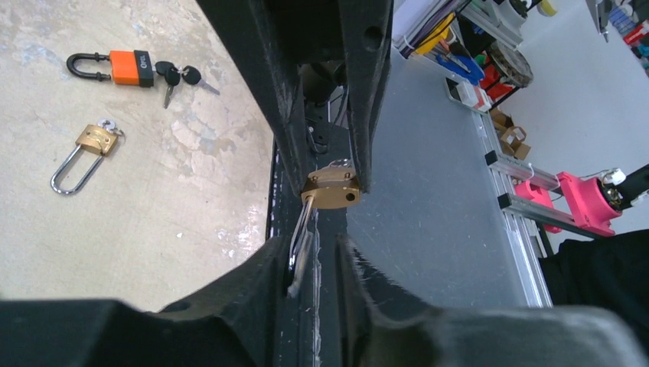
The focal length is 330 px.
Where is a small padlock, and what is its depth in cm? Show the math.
Pixel: (98, 138)
Edge pixels: (74, 149), (97, 166)
Size in the image = √((97 - 74)² + (166 - 149)²) = 29 px
Real size ≈ 2.9 cm
Depth = focal length × real size / size in the image = 330 × 2.9 / 29 = 33.0 cm
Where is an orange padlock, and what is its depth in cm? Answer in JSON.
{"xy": [132, 64], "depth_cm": 39.0}
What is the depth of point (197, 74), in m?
0.442
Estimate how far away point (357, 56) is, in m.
0.132
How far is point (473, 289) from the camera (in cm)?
55.1
